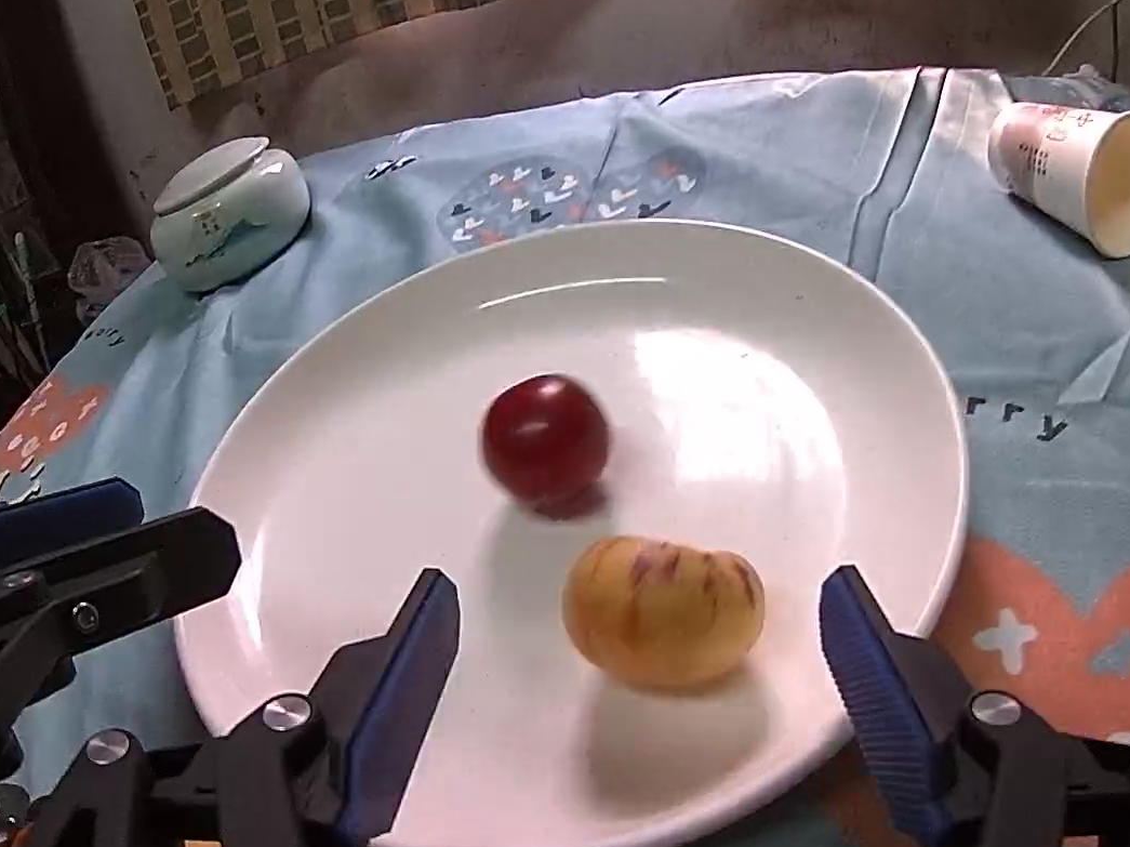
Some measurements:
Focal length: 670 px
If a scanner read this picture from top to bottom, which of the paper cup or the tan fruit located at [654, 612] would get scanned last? the tan fruit
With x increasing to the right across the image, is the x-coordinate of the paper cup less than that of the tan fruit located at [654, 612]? no
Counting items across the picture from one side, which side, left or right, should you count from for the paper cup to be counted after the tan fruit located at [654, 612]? left
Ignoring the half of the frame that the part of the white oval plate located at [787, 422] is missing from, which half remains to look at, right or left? right
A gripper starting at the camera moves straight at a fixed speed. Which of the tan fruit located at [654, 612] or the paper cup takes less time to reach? the tan fruit
